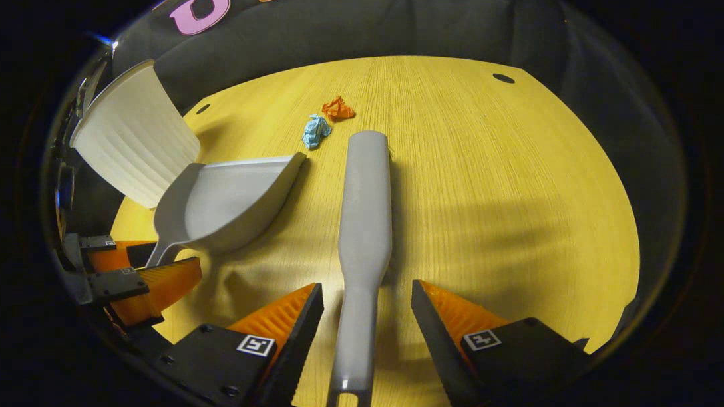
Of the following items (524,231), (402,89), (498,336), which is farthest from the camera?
(402,89)

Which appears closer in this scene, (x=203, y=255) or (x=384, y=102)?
(x=203, y=255)

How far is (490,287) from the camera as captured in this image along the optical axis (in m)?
0.139

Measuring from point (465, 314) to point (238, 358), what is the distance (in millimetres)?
107

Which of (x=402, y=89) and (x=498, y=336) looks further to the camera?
(x=402, y=89)

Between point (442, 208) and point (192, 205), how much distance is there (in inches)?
12.07

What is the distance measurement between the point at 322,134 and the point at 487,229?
22.0cm

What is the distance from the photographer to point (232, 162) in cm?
25.7

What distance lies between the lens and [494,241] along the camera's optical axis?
15.8 cm

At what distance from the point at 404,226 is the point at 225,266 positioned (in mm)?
185

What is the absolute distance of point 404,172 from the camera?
21.1 centimetres

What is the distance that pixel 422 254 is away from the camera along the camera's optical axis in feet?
0.542

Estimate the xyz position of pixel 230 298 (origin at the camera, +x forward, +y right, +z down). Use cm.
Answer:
(16.6, -12.9, 10.3)

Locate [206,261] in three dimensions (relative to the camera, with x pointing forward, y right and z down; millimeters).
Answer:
(191, -174, 71)

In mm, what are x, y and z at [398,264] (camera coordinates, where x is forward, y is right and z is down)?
(164, 29, 53)

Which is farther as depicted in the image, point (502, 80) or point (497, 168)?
point (502, 80)

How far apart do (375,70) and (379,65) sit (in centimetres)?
3.3

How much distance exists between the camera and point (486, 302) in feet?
0.435

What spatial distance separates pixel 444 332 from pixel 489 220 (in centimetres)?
12.8

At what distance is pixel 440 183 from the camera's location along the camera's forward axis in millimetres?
197

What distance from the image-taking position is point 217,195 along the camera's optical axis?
238 millimetres

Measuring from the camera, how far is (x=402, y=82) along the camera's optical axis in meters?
0.316

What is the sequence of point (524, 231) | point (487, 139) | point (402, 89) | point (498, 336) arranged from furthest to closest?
point (402, 89) → point (487, 139) → point (524, 231) → point (498, 336)
